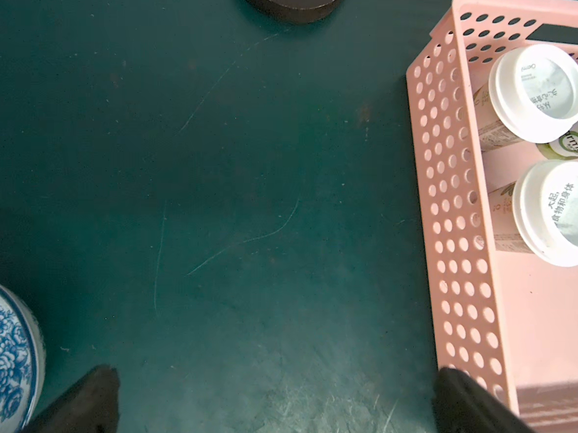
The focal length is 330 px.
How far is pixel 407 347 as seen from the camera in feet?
0.913

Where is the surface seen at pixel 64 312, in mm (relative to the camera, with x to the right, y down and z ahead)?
(-160, 63, 232)

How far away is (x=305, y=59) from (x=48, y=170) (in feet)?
0.753

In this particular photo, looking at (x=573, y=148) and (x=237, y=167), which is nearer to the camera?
(x=237, y=167)

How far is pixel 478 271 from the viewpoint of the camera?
227 mm

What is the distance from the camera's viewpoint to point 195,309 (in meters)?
0.249

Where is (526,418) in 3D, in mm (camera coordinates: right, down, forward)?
(196, 156, 287)

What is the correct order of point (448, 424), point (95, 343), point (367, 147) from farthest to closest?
point (367, 147) → point (95, 343) → point (448, 424)

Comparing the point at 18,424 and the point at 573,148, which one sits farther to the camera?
the point at 573,148

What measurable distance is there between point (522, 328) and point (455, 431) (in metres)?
0.262

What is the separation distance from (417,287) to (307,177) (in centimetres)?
12.8

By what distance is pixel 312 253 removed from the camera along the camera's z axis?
274 millimetres

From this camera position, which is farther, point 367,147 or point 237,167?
point 367,147

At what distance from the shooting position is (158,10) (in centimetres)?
27.7

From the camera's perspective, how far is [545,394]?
0.295 m

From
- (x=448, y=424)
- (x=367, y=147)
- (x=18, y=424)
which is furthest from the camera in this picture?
(x=367, y=147)

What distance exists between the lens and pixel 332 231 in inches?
11.01

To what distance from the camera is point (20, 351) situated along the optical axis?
211 mm

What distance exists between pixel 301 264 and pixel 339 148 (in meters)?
0.101

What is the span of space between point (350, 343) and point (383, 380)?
0.123 feet

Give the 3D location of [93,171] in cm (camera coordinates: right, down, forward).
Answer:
(-15.1, -3.3, 24.8)

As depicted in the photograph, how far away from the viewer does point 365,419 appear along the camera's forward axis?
264 millimetres

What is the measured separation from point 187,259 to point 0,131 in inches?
6.58
